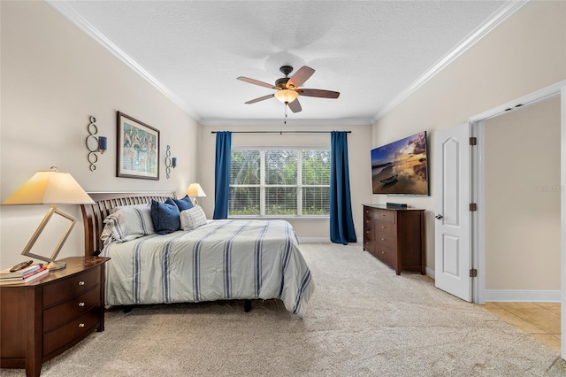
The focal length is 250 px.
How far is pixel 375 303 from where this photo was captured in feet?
8.87

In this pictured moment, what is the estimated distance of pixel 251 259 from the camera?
2.44m

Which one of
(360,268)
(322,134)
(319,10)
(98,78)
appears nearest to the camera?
(319,10)

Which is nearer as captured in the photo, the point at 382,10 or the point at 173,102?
the point at 382,10

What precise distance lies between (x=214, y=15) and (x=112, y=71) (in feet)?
4.82

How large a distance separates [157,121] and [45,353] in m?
3.12

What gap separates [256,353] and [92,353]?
47.7 inches

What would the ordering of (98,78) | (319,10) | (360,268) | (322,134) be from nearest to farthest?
(319,10), (98,78), (360,268), (322,134)

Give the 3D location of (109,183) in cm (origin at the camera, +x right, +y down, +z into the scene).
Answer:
(-198, -6, 288)

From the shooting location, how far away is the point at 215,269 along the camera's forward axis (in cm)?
243

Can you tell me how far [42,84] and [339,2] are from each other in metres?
2.56

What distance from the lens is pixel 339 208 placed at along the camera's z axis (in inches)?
219

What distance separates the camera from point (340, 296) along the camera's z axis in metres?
2.91

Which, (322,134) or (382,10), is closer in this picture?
(382,10)

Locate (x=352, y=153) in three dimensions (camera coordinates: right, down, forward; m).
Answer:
(1.60, -0.80, 5.79)

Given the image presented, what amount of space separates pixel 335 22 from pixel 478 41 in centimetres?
158

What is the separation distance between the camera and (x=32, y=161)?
1984 millimetres

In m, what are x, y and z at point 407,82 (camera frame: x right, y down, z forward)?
(1.89, -1.61, 3.83)

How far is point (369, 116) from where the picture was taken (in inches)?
218

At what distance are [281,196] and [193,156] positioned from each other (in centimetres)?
214

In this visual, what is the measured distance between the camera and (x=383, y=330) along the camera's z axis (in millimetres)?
2186

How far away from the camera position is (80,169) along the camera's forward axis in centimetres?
248

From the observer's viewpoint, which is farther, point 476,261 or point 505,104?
point 476,261
